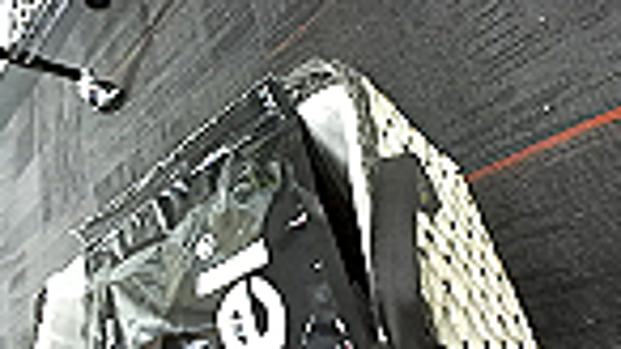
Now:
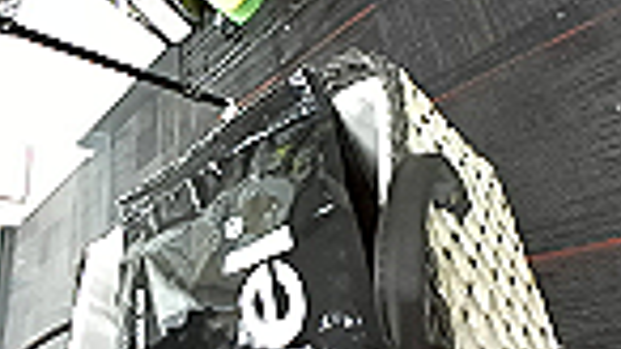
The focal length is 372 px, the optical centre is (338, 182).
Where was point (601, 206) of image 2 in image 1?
[484, 120]
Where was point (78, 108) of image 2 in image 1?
out of view
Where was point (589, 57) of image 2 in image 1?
out of view
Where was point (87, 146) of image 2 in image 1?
out of view
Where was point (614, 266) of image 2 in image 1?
[505, 194]
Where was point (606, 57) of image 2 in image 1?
out of view
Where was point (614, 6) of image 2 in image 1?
out of view
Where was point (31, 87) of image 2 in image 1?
out of view
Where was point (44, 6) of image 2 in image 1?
out of view
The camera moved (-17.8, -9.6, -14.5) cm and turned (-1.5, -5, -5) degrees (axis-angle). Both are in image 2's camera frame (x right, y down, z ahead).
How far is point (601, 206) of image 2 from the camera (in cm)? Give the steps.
Same point in image 1: (484, 120)
Lens distortion: small
Without the rotation = (484, 120) rotated by (1.5, 5, 5) degrees = (529, 122)
Disparity in y = 122 − 206 = -84 px
Pixels from centre = 122 − 182 = -60 px
Depth = (focal length × move down − pixels from centre × move ahead) / disparity = (372 × (-9.6) − (-60) × (-14.5)) / (-84) = (-3571.2 − 870) / (-84) = -4441.2 / (-84) = 52.9 cm
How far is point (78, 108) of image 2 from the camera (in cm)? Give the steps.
Same point in image 1: out of view, so can't triangulate
Depth ≈ 150.8 cm
